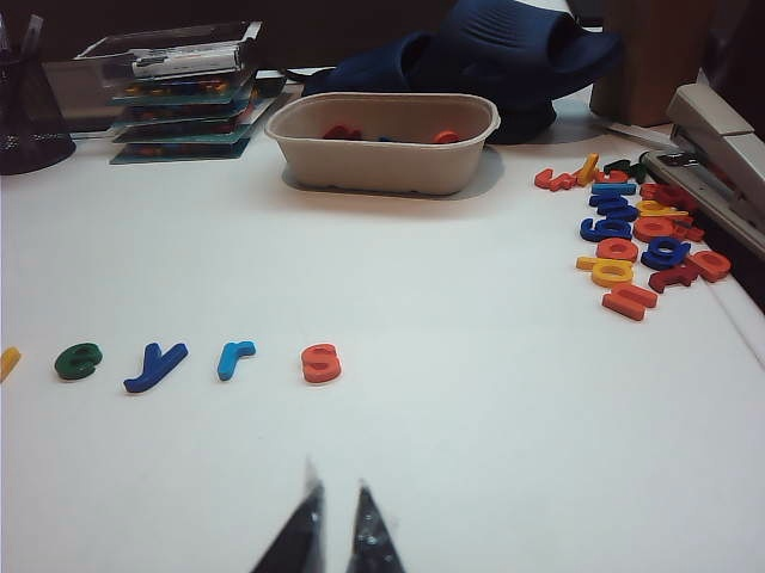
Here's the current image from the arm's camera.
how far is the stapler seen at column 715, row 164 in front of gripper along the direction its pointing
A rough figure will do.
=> ~31 cm
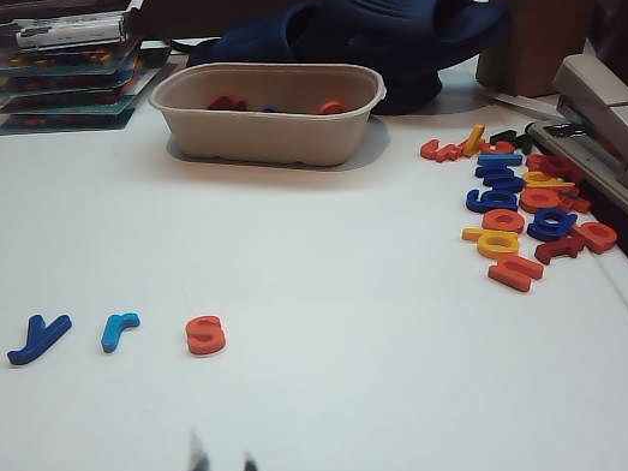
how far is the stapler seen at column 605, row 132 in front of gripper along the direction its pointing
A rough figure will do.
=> ~30 cm
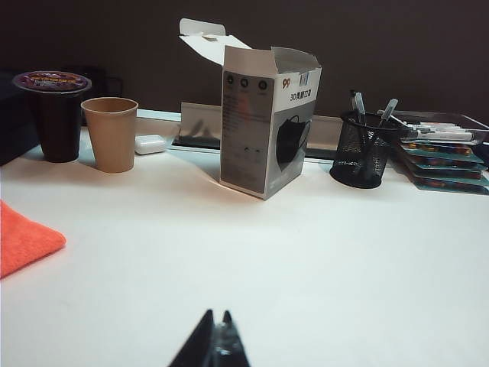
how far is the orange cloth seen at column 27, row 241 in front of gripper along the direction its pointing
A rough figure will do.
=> ~21 cm
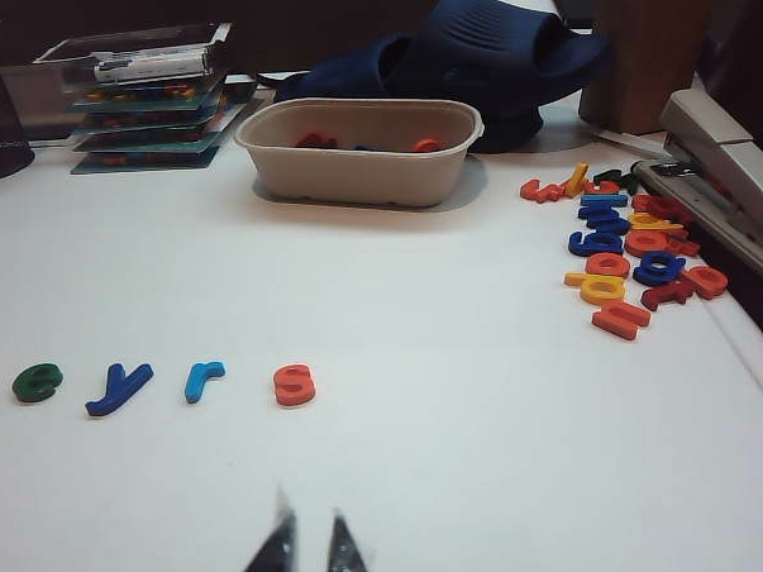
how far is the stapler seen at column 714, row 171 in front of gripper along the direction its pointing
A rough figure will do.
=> ~31 cm
